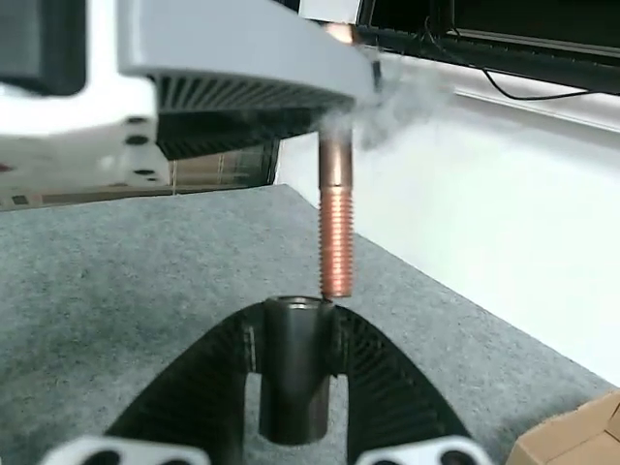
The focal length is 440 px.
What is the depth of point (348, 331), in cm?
11.5
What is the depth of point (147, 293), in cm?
44.5
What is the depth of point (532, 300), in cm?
50.1
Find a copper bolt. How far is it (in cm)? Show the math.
Position in the image: (336, 232)
Edge pixels: (334, 132), (337, 298)
Size in the image = √((337 − 334)² + (298 − 132)²) = 166 px
True size ≈ 4.8 cm
Distance = focal length × true size / size in the image = 440 × 4.8 / 166 = 12.7 cm
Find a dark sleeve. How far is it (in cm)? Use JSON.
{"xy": [295, 372], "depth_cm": 11.3}
